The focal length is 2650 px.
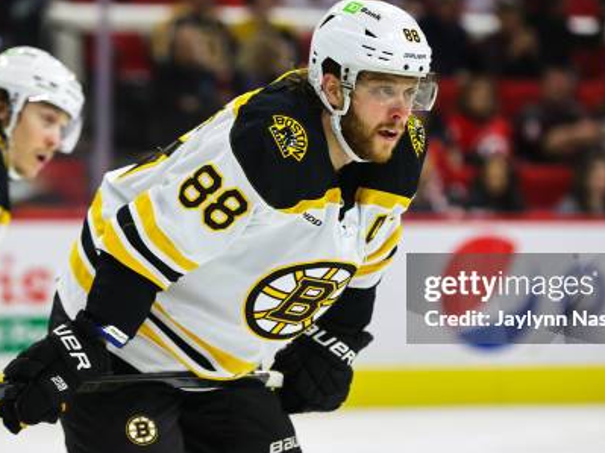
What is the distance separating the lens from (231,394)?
5.61m

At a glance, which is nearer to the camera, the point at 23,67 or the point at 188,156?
the point at 188,156

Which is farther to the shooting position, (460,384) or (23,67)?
(460,384)

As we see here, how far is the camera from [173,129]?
12.6 meters

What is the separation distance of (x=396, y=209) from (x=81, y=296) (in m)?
0.69

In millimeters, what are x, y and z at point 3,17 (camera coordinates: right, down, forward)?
(-1460, -1023, 12969)

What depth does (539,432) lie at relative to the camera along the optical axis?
1110 cm

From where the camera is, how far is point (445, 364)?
12277 millimetres

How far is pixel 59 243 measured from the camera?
11.9m

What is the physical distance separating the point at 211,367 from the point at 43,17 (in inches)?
299

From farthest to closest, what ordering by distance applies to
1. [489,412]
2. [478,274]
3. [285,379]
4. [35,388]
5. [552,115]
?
1. [552,115]
2. [489,412]
3. [478,274]
4. [285,379]
5. [35,388]

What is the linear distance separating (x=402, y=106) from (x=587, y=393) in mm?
7298

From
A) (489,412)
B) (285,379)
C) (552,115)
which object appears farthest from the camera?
(552,115)

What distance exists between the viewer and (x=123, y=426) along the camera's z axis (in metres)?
5.34

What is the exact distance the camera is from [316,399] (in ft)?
19.4

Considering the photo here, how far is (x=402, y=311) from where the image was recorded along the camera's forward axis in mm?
8408

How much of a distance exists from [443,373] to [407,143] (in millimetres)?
6744

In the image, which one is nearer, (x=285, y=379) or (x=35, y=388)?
(x=35, y=388)

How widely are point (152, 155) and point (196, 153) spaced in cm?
48

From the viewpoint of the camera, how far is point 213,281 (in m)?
5.35

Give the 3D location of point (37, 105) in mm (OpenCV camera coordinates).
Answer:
(-704, -322, 7041)

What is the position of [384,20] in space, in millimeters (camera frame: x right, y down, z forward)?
(163, -410, 5272)

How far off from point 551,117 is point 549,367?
2309mm
